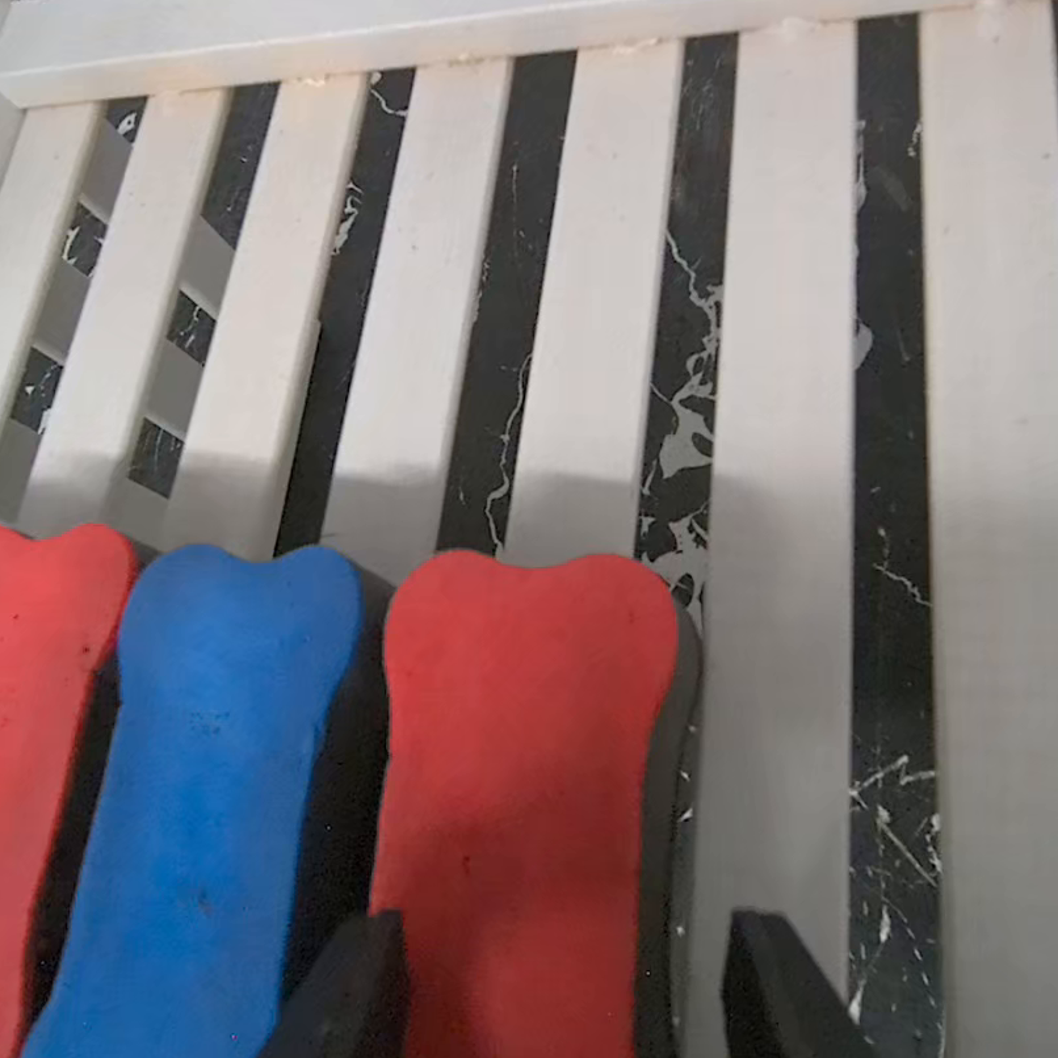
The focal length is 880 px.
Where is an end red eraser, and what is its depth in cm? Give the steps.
Location: (521, 750)
Opposite edges: (372, 888), (675, 900)
Apparent size = √((675 - 372)² + (900 - 888)²) = 303 px
Physical size ≈ 3.4 cm
Depth = focal length · physical size / apparent size = 880 · 3.4 / 303 = 9.9 cm
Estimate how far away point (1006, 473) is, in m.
0.12
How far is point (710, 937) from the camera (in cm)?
10.8
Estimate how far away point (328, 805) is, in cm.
10.8
